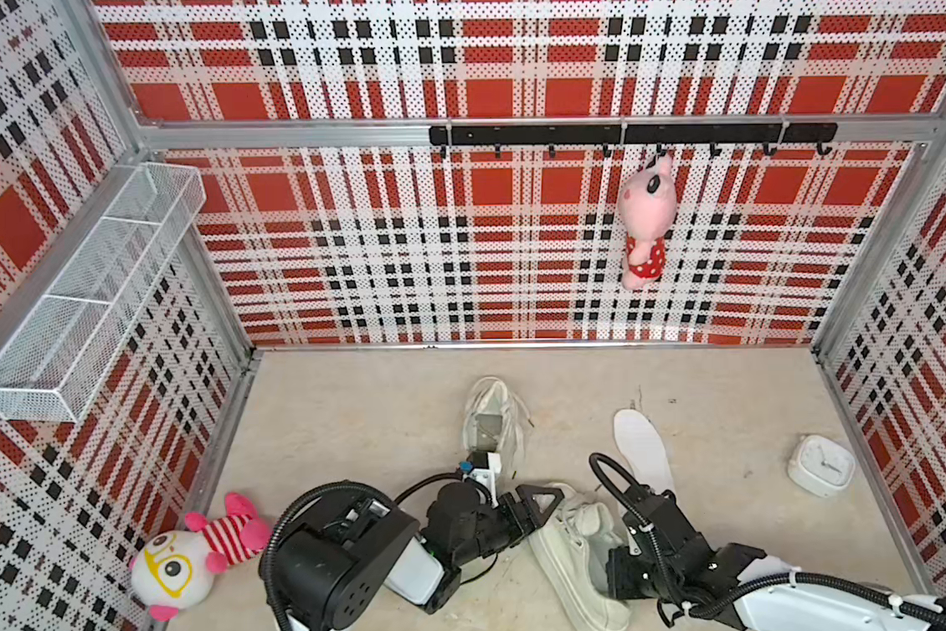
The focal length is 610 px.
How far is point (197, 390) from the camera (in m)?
1.121
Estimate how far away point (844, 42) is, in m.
0.835
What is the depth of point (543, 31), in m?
0.823
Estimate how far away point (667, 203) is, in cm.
93.2
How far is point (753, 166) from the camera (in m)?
0.985
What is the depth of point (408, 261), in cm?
113.6
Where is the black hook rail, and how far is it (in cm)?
(552, 135), 89.6 cm
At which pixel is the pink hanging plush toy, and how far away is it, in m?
(648, 198), 0.917 m
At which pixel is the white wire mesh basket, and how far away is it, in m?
(83, 314), 0.753 m
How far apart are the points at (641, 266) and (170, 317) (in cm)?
79.7
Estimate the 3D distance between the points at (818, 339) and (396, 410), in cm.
86.0
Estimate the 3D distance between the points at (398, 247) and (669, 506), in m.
0.693
